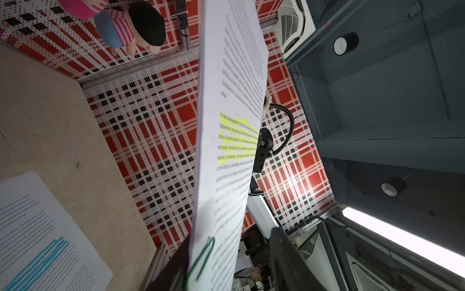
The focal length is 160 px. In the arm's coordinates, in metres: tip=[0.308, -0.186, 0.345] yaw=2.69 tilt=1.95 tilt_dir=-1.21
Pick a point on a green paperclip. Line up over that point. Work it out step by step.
Green paperclip: at (201, 259)
Where the gripper would land: (219, 247)
Offset right in the picture ~ -0.001 m
Offset up in the picture ~ -0.018 m
Picture right, in the arm's axes = (cos(yaw), sin(yaw)) = (cos(2.69), sin(2.69)) = (-0.900, 0.436)
Picture up, in the arm's axes = (-sin(yaw), cos(yaw)) = (-0.436, -0.900)
Move = offset right * picture right + offset up * picture up = -0.001 * (-0.900, 0.436) + (-0.018) * (-0.436, -0.900) = (0.009, 0.016) m
Target = tip + move = (0.308, -0.186) + (0.009, 0.016) = (0.317, -0.170) m
Distance to move = sqrt(0.009**2 + 0.016**2) = 0.018 m
Lined up already (within 0.02 m)? 0.018 < 0.02, so yes
